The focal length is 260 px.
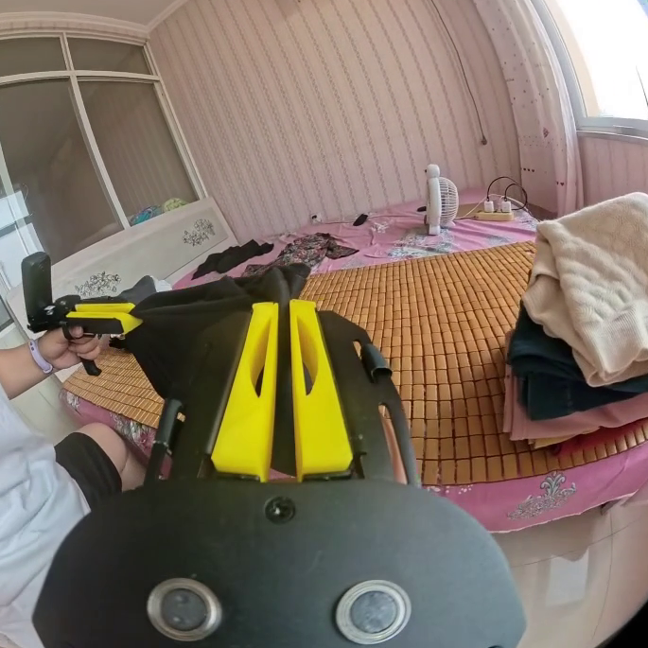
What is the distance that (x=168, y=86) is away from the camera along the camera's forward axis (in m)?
1.40

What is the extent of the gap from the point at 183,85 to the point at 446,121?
2.06m

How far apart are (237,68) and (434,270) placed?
2.00m

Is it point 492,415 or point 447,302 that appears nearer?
point 492,415

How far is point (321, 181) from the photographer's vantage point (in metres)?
1.81

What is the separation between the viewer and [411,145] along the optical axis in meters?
1.54

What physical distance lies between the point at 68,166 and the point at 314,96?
5.854 feet

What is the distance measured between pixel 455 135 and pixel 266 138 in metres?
1.37

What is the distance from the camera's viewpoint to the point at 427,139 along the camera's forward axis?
1.49m

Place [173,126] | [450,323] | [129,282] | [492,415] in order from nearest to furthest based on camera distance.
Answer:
[492,415] → [450,323] → [129,282] → [173,126]

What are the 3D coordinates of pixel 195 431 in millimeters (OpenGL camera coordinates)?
(-33, -29, -62)

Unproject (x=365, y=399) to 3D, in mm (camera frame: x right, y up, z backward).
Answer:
(13, -22, -77)

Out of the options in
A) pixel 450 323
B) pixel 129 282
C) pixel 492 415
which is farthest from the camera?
pixel 129 282

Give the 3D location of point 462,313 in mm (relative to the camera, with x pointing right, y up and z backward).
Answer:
(337, 20, -609)

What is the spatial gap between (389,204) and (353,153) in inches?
17.81

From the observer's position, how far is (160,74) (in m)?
1.32

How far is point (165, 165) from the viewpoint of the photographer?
1687mm

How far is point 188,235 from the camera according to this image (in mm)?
1739

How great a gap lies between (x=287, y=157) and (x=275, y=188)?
0.885ft

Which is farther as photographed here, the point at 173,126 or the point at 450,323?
the point at 173,126

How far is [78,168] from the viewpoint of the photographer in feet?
3.42

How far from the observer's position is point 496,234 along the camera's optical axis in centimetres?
94.3

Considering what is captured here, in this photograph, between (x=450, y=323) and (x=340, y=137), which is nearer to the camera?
(x=450, y=323)
